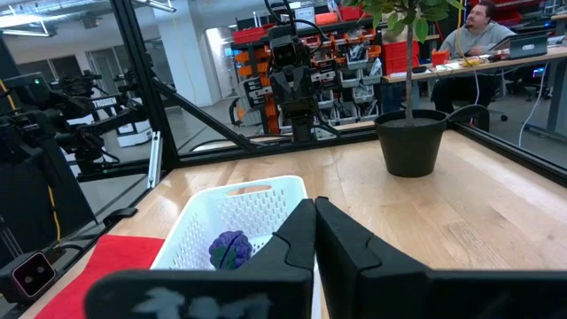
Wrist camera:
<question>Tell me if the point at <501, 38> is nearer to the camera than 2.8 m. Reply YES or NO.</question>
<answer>YES</answer>
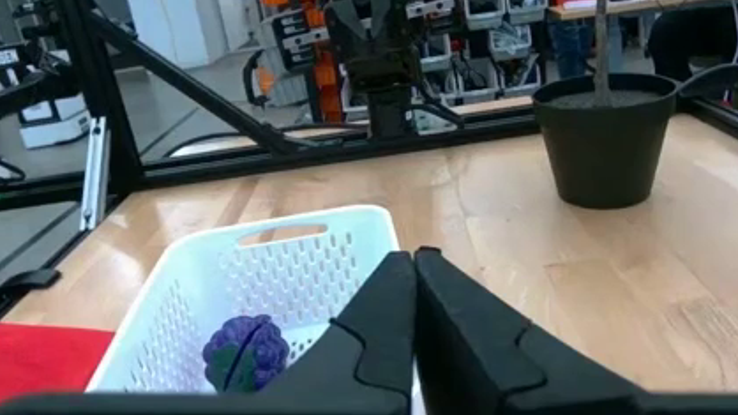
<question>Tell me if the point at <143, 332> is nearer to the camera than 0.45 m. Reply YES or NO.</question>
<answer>YES</answer>
